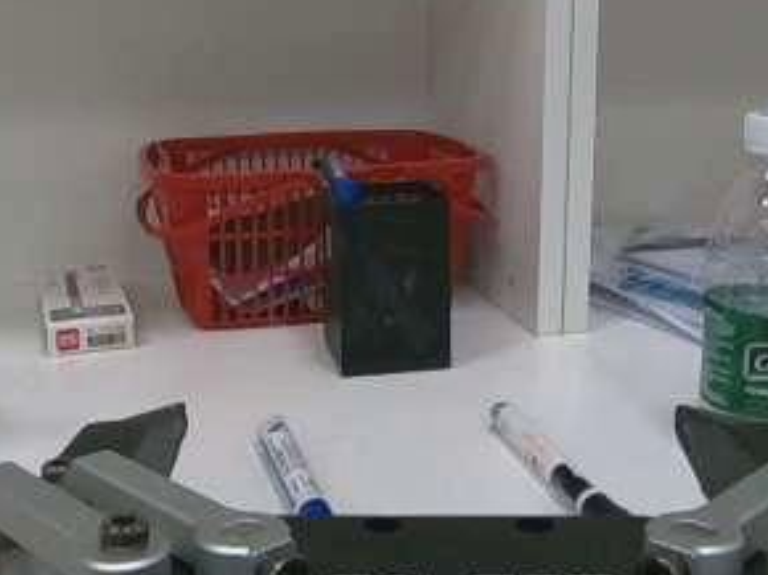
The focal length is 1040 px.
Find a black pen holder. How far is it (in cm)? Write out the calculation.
Pixel: (390, 284)
Opposite edges: (329, 279), (448, 279)
Size in the image = 448 - 329 = 119 px
True size: about 7.4 cm
Depth = focal length * true size / size in the image = 1040 * 7.4 / 119 = 64.7 cm
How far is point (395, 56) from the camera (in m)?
0.90
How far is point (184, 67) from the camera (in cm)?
84.6
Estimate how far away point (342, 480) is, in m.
0.51
